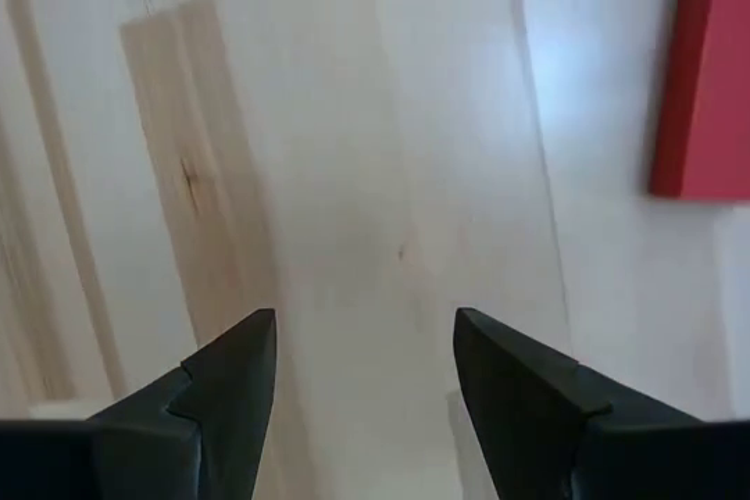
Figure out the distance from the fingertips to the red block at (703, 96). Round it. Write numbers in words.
Eleven centimetres.
